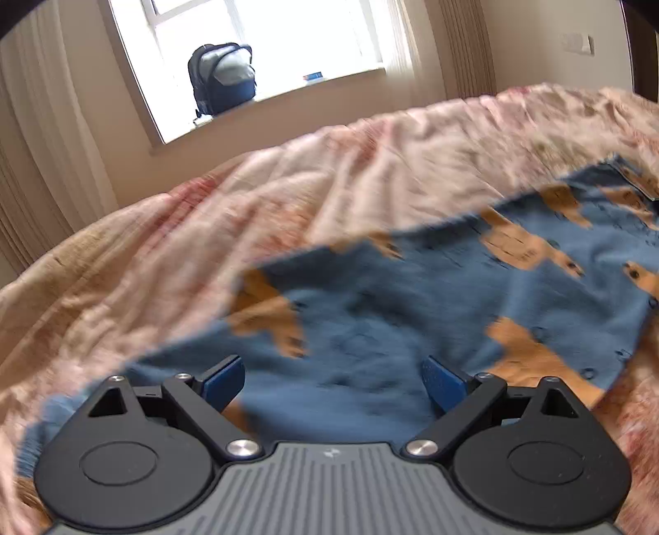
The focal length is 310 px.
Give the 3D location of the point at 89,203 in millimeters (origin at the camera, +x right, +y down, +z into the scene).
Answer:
(-1288, -437, 1184)

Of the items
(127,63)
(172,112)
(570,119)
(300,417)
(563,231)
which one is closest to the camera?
(300,417)

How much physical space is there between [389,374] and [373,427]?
0.031m

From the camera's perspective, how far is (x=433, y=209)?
252 millimetres

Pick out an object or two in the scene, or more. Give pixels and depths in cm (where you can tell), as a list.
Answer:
- backpack [222, 78]: 121.1 cm
- blue pants [412, 312]: 18.0 cm
- wall switch [577, 43]

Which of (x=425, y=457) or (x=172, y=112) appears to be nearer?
(x=425, y=457)

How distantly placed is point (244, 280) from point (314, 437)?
0.132 metres

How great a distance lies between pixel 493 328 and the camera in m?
0.156

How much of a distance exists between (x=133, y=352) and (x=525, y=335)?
29.9 cm

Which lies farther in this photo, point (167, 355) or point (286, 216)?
point (286, 216)

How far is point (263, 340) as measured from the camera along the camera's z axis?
183mm

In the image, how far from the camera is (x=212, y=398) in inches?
4.37

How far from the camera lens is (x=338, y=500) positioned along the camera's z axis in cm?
4.3

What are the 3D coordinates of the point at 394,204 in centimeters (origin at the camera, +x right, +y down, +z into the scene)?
(5.6, -7.4, 26.8)

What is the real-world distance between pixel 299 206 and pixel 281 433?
0.720 ft

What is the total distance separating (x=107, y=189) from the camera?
1.239m

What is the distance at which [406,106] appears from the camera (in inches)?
54.38

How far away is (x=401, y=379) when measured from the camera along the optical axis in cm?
15.1
